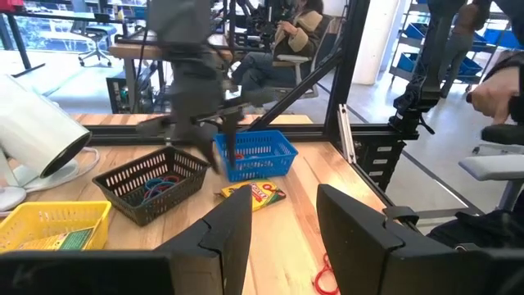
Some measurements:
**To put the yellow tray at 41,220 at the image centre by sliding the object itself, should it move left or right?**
right

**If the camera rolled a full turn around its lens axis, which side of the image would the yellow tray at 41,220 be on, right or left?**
left

